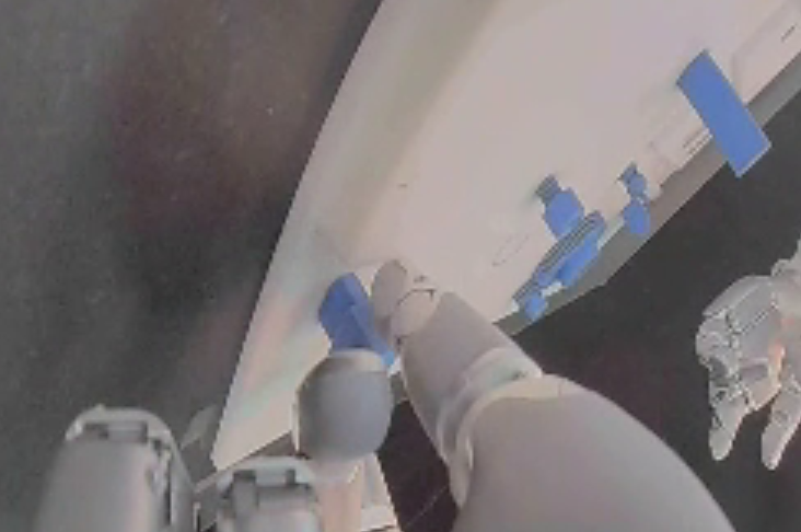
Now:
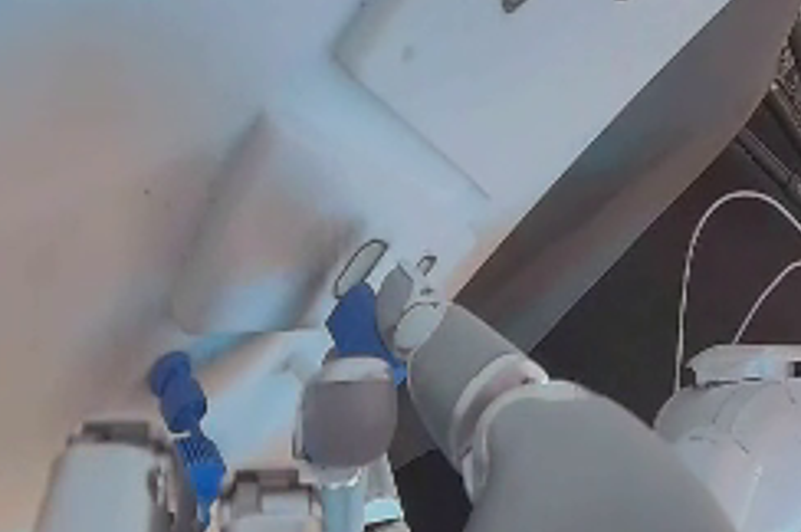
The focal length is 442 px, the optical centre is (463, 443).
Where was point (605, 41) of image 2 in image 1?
[800, 37]
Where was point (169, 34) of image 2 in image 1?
[720, 57]
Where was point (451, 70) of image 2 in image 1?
[757, 63]
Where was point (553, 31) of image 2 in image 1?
[787, 42]
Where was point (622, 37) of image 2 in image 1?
out of view
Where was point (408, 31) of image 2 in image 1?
[757, 55]
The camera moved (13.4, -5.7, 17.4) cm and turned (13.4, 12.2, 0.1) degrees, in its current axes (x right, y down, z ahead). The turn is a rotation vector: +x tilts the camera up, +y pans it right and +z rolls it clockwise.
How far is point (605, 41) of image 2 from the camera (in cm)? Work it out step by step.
Same point in image 1: (800, 37)
Lens distortion: too large to triangulate
Depth by eye ~ 12.7 cm
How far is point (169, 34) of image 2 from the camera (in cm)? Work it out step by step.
Same point in image 1: (720, 57)
Lens distortion: too large to triangulate
Depth by eye ~ 5.0 cm
